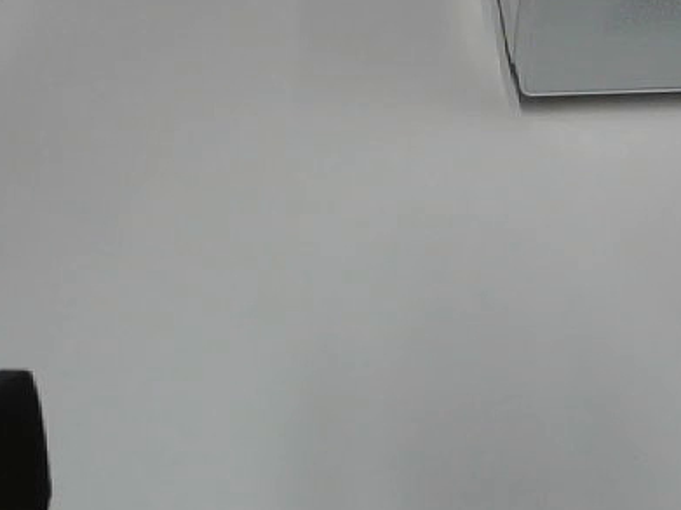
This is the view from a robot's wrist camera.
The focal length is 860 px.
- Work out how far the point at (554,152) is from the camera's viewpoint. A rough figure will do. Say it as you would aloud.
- Forty-six centimetres
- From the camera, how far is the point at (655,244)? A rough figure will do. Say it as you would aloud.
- Forty-one centimetres
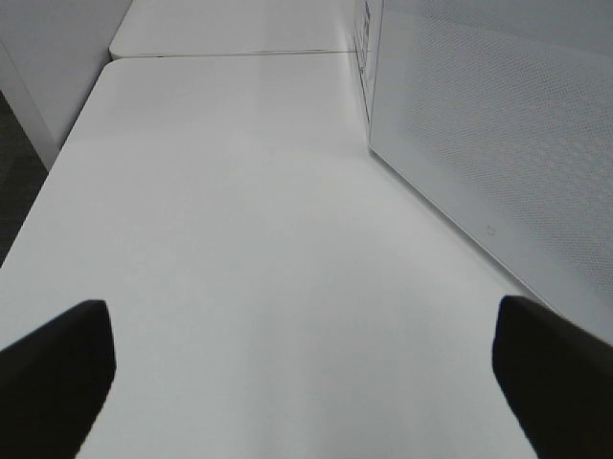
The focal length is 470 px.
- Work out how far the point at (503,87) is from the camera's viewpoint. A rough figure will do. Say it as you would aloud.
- Twenty-nine centimetres
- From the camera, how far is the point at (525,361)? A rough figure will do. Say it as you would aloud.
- Eleven centimetres
